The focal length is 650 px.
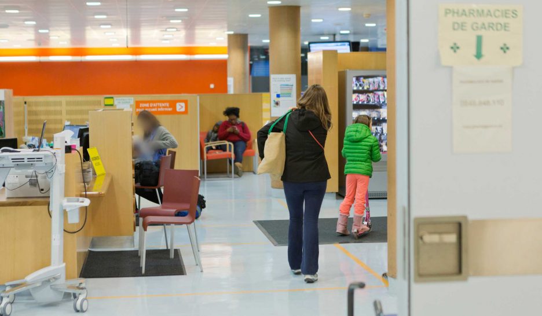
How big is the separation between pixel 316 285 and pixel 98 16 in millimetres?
9916

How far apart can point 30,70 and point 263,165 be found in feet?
66.0

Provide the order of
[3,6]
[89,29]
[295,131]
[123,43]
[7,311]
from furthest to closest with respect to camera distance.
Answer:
[123,43] > [89,29] > [3,6] > [295,131] > [7,311]

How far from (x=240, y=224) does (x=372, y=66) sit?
11.9ft

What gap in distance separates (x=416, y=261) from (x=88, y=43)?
65.1 feet

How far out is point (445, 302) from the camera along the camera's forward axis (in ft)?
5.04

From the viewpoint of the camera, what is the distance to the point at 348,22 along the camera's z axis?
49.6ft

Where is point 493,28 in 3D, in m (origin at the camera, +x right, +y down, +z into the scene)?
(0.52, -0.30, 1.54)

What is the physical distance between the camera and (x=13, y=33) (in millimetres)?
16703

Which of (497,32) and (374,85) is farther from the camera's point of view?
(374,85)

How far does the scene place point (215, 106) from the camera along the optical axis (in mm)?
13781

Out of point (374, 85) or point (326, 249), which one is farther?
point (374, 85)

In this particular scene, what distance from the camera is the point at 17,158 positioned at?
13.8 ft

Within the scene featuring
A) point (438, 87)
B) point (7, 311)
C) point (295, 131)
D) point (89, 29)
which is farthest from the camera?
point (89, 29)

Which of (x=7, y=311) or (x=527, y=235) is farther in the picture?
(x=7, y=311)

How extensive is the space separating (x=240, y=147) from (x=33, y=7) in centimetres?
465

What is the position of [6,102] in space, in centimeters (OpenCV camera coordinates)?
(-437, -92, 1081)

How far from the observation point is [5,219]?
4820 mm

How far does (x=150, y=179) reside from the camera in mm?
7438

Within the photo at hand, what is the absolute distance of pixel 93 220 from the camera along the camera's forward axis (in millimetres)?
6516

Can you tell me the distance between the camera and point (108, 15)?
13.2 meters

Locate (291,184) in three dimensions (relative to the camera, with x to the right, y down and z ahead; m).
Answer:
(0.16, 0.20, 5.06)

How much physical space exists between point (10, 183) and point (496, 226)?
414 cm
